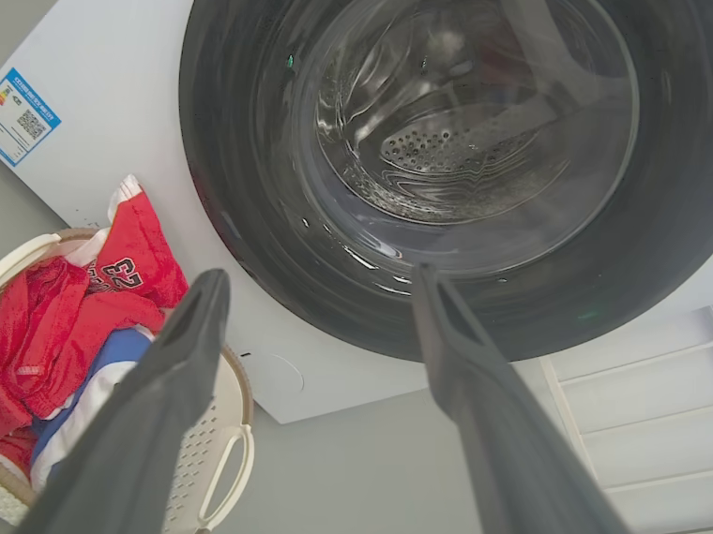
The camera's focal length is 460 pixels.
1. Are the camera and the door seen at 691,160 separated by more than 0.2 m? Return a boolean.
true
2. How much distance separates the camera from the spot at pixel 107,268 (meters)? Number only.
0.463
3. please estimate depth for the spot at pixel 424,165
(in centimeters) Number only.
50.4
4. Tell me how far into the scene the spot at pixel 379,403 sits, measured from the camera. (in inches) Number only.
43.5
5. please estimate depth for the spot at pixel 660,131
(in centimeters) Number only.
37.4
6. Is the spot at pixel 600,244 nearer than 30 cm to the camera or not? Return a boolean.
false
